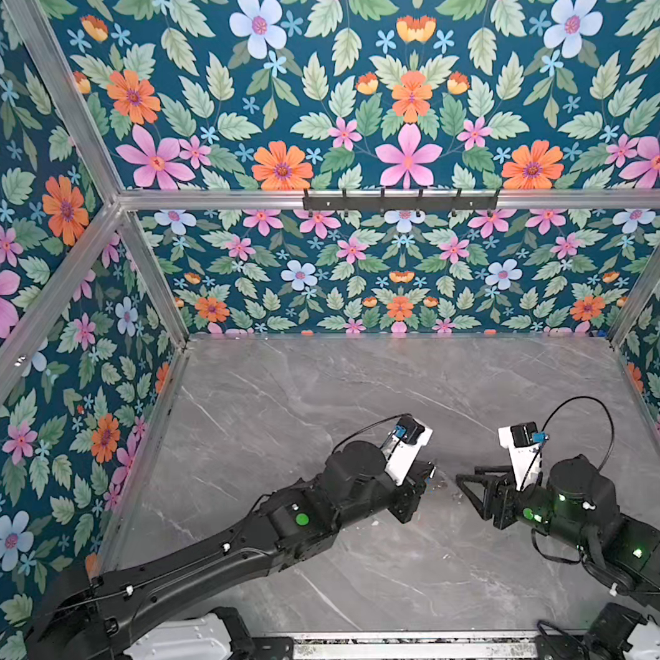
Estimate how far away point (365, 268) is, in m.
1.110
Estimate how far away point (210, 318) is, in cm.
123.0
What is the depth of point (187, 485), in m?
0.966
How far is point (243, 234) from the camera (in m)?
1.029
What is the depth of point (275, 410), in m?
1.083
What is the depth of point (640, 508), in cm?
92.2
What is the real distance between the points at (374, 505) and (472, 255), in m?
0.697
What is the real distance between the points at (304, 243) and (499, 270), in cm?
47.1
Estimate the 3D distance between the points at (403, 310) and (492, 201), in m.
0.365
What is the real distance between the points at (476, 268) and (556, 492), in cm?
69.0
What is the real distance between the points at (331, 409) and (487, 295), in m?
0.495
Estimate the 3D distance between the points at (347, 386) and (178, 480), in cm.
43.2
